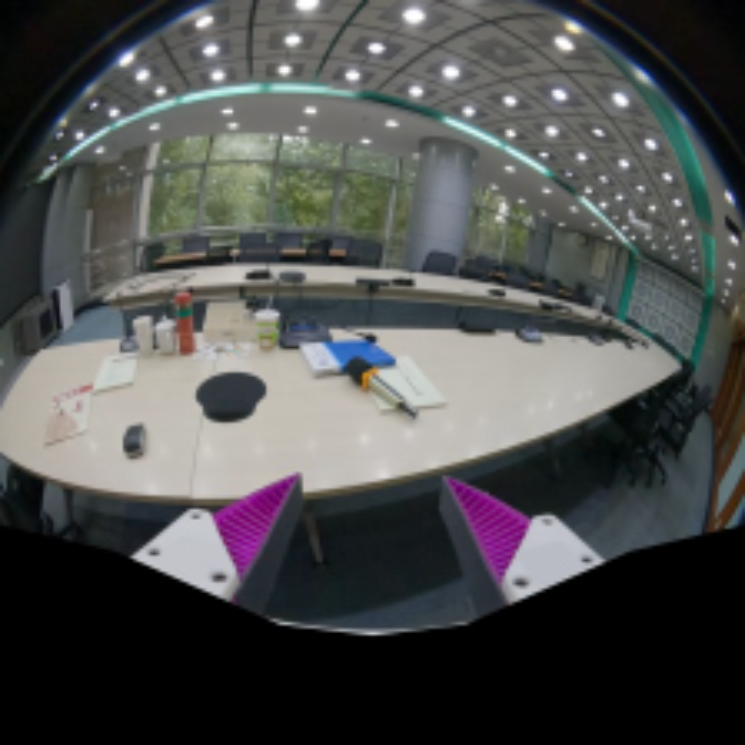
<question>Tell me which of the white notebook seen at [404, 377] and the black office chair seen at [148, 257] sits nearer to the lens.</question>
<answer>The white notebook.</answer>
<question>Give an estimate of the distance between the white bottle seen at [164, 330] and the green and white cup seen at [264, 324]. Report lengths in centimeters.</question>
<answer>38.0 centimetres.</answer>
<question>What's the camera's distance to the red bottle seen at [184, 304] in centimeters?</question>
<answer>82.7 centimetres.</answer>
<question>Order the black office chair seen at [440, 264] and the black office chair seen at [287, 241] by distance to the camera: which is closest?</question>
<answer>The black office chair seen at [440, 264].</answer>
